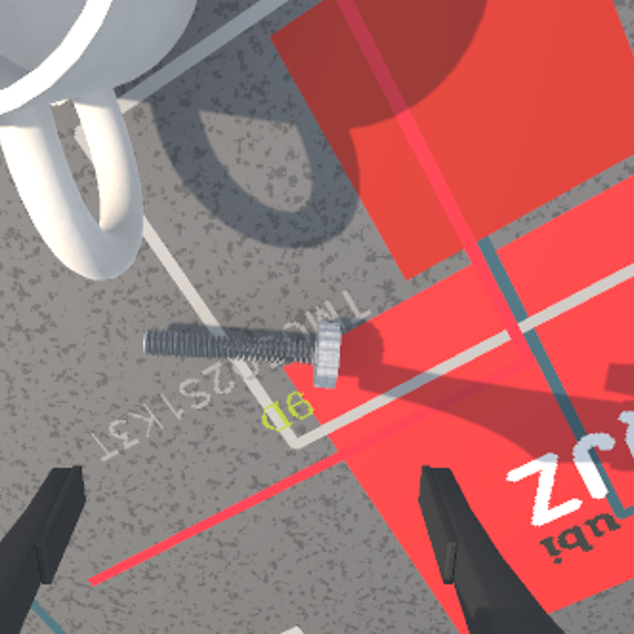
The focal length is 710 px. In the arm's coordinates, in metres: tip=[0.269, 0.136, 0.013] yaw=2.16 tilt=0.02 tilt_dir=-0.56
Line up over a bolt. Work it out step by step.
Bolt: pixel (209, 346)
Where the gripper would land: (266, 328)
Gap right in the picture ≈ -0.016 m
Gap up in the picture ≈ 0.000 m
Picture right, in the arm's axes = (cos(yaw), sin(yaw)) = (cos(2.16), sin(2.16)) = (-0.556, 0.831)
Picture up, in the arm's axes = (-sin(yaw), cos(yaw)) = (-0.831, -0.556)
Move = gap right * picture right + gap up * picture up = -0.016 * (-0.556, 0.831) + 0.000 * (-0.831, -0.556) = (0.009, -0.013) m
Goal = tip + move = (0.269, 0.136) + (0.009, -0.013) = (0.278, 0.123) m
Length of the move = sqrt(0.009^2 + (-0.013)^2) = 0.016 m
Lined up already (within 0.02 m)? 0.016 < 0.02, so yes
